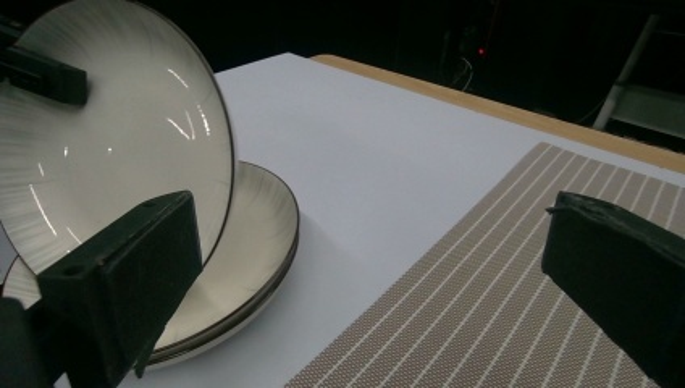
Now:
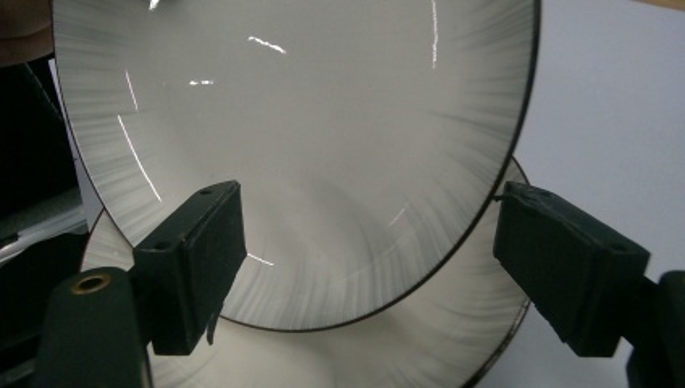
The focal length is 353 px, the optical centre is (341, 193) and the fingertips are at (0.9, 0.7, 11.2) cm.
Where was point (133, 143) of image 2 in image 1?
[40, 202]
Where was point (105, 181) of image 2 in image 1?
[15, 229]
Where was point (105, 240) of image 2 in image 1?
[18, 281]
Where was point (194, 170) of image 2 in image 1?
[87, 217]
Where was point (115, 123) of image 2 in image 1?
[27, 189]
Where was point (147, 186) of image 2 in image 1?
[50, 232]
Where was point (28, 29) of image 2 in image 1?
out of view
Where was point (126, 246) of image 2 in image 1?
[33, 279]
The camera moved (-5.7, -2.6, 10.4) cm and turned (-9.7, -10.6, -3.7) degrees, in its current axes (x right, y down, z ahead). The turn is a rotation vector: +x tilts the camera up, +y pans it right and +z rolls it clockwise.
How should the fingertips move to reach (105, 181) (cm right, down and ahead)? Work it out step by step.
Same point in image 1: (15, 229)
Lens distortion: small
Without the rotation = (15, 229) rotated by (9.7, 10.6, 3.7) degrees = (119, 152)
Disparity in y = 152 - 181 = -29 px
Pixels from centre = 152 - 193 = -41 px
Depth = (focal length * move down - pixels from centre * move ahead) / disparity = (353 * (-2.6) - (-41) * 10.4) / (-29) = (-917.8 - (-426.4)) / (-29) = -491.4 / (-29) = 16.9 cm
Right of the camera = (x - centre x) * depth / focal length = (105 - 341) * 16.9 / 353 = -11.3 cm
Down from the camera = (y - centre y) * depth / focal length = (181 - 193) * 16.9 / 353 = -0.6 cm
From the fingertips = (right, down, depth) - fingertips = (-11.3, -0.6, 16.9) - (0.9, 0.7, 11.2) = (-12.2, -1.3, 5.7) cm
Between the fingers? no
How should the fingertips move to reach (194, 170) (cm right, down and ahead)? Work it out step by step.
Same point in image 1: (87, 217)
Lens distortion: small
Without the rotation = (87, 217) rotated by (9.7, 10.6, 3.7) degrees = (175, 145)
Disparity in y = 145 - 170 = -25 px
Pixels from centre = 145 - 193 = -48 px
Depth = (focal length * move down - pixels from centre * move ahead) / disparity = (353 * (-2.6) - (-48) * 10.4) / (-25) = (-917.8 - (-499.2)) / (-25) = -418.6 / (-25) = 16.7 cm
Right of the camera = (x - centre x) * depth / focal length = (194 - 341) * 16.7 / 353 = -7.0 cm
Down from the camera = (y - centre y) * depth / focal length = (170 - 193) * 16.7 / 353 = -1.1 cm
From the fingertips = (right, down, depth) - fingertips = (-7.0, -1.1, 16.7) - (0.9, 0.7, 11.2) = (-7.9, -1.8, 5.5) cm
Between the fingers? no
